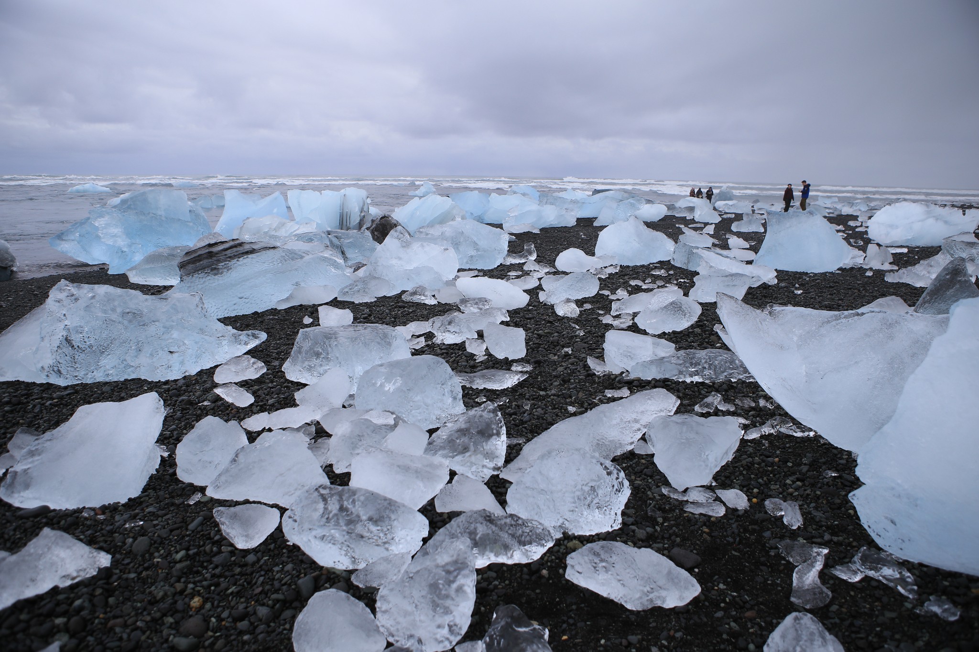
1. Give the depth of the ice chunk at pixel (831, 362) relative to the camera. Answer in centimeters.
I'd estimate 267cm.
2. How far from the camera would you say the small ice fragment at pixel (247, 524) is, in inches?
The camera is 87in from the small ice fragment at pixel (247, 524).
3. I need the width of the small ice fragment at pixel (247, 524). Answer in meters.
Maybe 0.25m.
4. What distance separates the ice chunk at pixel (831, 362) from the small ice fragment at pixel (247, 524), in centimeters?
Somewhere around 279cm.
